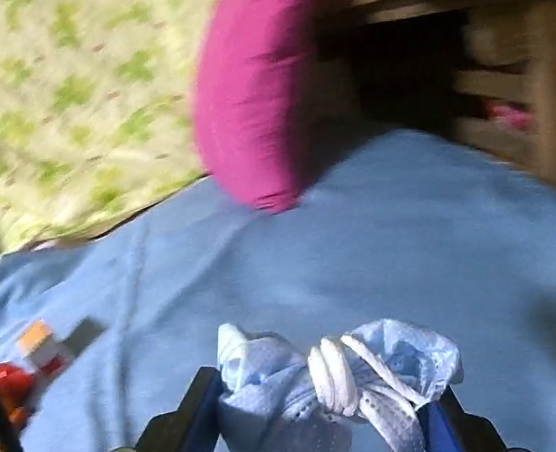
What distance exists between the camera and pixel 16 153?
1.001 m

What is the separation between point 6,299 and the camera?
71.6 centimetres

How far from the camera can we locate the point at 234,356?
0.114 m

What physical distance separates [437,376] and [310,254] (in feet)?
1.115

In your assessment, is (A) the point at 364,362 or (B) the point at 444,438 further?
(A) the point at 364,362

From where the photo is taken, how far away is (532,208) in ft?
1.102

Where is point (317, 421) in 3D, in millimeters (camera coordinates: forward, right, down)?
(100, 9, 50)

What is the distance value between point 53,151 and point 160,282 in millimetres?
742

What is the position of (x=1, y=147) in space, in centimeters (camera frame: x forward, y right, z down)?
(99.5, -77.2, -23.3)

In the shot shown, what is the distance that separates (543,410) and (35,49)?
1.288m

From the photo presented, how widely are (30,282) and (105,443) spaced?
1.839ft

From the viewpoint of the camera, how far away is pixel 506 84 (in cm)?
60.6

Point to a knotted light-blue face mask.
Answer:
(328, 399)

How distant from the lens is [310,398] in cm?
10.1

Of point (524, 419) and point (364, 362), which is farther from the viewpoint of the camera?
point (524, 419)

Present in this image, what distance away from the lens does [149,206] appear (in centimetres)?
93.8

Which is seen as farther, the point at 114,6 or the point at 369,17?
the point at 114,6

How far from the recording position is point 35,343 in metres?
0.429
